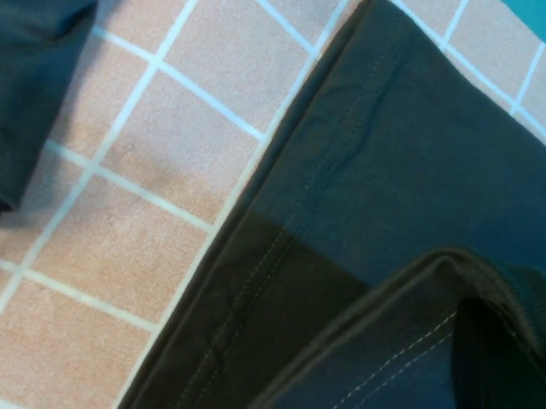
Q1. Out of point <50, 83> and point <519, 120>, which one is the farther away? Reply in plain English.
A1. Point <519, 120> is deeper.

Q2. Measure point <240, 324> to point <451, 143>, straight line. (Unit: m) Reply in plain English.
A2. I get 0.117 m.

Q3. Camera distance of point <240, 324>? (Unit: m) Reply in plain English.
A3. 0.189 m from the camera.

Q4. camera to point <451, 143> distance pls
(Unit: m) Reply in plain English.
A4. I'd say 0.218 m.

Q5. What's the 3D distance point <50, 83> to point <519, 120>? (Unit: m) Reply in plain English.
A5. Around 0.194 m, point to point.

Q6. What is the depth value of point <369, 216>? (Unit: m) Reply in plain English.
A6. Roughly 0.206 m from the viewpoint.

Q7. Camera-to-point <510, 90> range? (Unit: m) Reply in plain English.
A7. I'd estimate 0.229 m.

